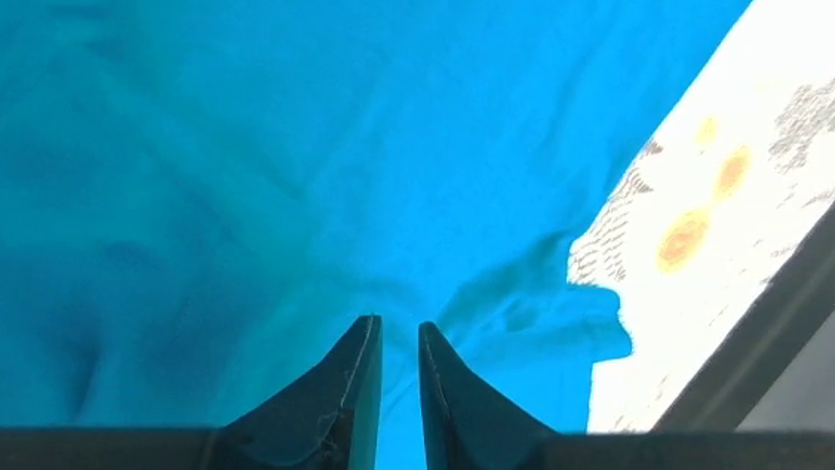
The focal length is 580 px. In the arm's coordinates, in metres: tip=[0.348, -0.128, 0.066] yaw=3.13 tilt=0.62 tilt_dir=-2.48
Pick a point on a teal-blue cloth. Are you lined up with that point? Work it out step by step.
Teal-blue cloth: at (239, 126)
Spot straight below the gripper: (321, 251)
Gap right in the picture ~ -0.022 m
Gap up in the picture ~ 0.044 m
Picture right, in the arm's axes = (cos(yaw), sin(yaw)) = (cos(3.13), sin(3.13)) = (-1.000, 0.012)
Picture up, in the arm's axes = (-sin(yaw), cos(yaw)) = (-0.012, -1.000)
Move = gap right * picture right + gap up * picture up = -0.022 * (-1.000, 0.012) + 0.044 * (-0.012, -1.000) = (0.021, -0.044) m
Target = tip + move = (0.348, -0.128) + (0.021, -0.044) = (0.369, -0.172) m
Length of the move = sqrt(0.021**2 + (-0.044)**2) = 0.049 m
Lined up (within 0.02 m)? 0.049 >= 0.02, so no
